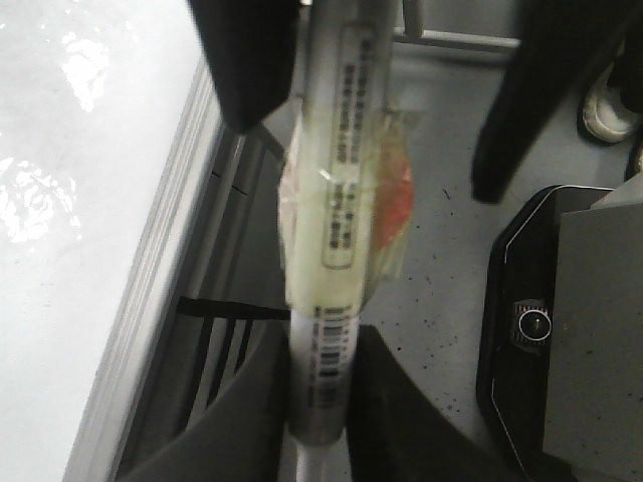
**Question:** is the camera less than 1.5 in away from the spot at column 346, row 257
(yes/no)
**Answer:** No.

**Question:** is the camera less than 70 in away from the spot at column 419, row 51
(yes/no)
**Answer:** Yes.

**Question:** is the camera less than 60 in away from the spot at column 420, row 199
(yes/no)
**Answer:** Yes.

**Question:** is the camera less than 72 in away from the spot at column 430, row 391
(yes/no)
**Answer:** Yes.

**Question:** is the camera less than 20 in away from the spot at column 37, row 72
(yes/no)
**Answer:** Yes.

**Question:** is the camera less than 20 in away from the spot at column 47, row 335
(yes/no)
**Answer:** Yes.

